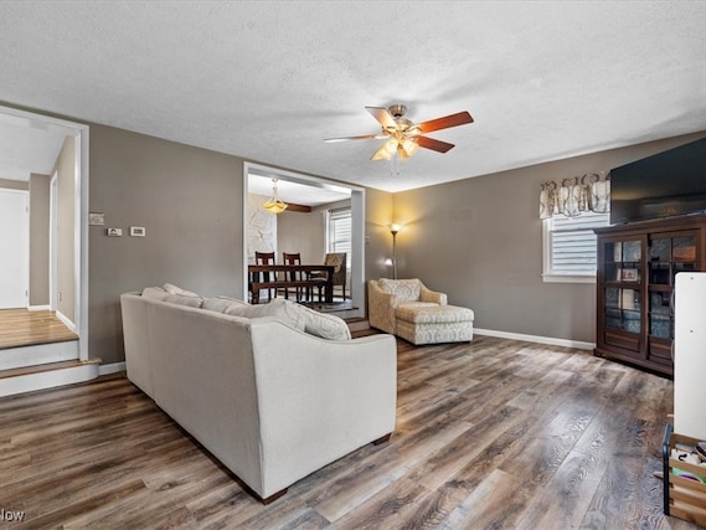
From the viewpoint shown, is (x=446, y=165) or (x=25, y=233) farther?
(x=25, y=233)

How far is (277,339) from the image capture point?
146 cm

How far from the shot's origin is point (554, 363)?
3.71 m

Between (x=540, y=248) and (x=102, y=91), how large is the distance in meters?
5.04

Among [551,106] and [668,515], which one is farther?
[551,106]

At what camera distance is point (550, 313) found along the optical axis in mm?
4547

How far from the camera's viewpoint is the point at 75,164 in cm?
362

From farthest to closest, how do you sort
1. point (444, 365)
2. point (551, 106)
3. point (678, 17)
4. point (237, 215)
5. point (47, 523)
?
1. point (237, 215)
2. point (444, 365)
3. point (551, 106)
4. point (678, 17)
5. point (47, 523)

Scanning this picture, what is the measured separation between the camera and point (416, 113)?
3.10 meters

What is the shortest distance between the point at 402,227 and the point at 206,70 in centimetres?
438

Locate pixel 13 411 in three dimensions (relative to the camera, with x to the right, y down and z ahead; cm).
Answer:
(-245, 105, 247)

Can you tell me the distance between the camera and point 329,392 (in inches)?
66.6

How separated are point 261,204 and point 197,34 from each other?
19.9 feet

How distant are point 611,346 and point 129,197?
5.38 metres

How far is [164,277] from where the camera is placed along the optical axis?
3.76m

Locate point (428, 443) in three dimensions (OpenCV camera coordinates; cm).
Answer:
(45, 106, 203)

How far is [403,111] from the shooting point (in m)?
2.90

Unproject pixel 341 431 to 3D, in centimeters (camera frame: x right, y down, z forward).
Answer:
(-6, 86, 177)

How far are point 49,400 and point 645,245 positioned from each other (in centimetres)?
549

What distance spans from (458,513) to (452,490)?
0.49 feet

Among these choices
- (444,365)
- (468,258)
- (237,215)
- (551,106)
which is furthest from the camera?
(468,258)

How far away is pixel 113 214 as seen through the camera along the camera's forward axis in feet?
11.2

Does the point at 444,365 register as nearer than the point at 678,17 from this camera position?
No
